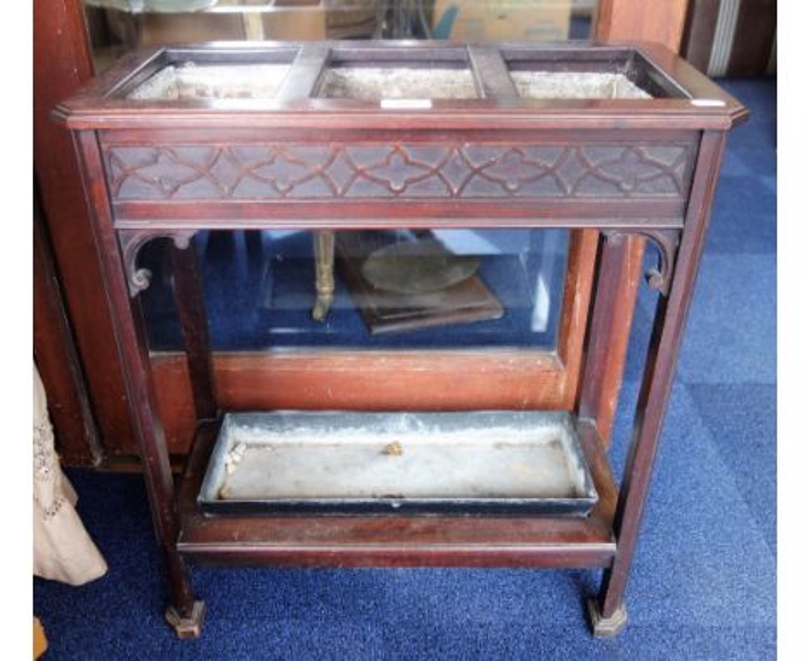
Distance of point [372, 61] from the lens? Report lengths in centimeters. 137.9cm
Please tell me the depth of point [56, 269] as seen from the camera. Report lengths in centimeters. 158.9cm
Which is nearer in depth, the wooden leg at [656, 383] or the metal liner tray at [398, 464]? The wooden leg
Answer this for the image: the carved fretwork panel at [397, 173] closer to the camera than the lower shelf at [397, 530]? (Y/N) Y
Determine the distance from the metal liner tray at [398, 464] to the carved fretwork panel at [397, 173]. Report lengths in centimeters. 50.3cm
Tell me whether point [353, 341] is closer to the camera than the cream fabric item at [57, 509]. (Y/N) N
